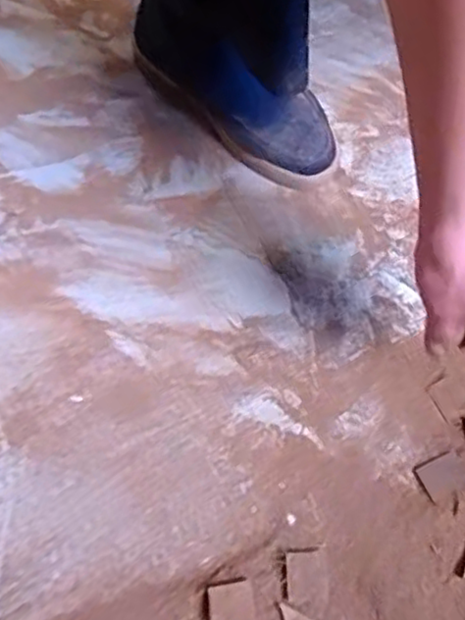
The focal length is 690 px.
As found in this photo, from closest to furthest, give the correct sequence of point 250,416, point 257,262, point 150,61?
point 250,416 → point 257,262 → point 150,61

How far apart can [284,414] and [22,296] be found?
249mm

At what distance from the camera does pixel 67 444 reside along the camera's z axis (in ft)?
1.84

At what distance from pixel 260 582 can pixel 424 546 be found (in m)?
0.12

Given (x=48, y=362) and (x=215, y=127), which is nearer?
(x=48, y=362)

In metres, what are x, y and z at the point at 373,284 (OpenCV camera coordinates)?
(0.128, -0.023, 0.620)

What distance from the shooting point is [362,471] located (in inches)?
21.58

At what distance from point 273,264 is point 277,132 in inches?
4.90

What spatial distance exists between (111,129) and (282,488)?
389mm

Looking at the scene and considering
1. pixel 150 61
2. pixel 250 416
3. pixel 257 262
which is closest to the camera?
pixel 250 416

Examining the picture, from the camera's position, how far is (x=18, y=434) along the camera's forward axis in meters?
0.56

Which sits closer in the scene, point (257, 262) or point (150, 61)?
point (257, 262)

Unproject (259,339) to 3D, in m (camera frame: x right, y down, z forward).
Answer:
(0.024, 0.025, 0.596)

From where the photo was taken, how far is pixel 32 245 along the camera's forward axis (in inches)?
25.06

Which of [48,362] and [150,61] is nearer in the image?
[48,362]

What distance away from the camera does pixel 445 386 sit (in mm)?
573

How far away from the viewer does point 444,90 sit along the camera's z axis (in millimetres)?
317

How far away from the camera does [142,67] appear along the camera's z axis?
715 millimetres

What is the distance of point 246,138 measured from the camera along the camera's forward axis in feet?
2.14

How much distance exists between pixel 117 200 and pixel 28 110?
0.488 feet

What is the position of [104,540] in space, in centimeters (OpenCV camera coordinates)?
(-9.4, 16.9, 53.0)

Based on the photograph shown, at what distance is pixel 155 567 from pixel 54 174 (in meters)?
0.37

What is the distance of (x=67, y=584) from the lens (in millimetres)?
517
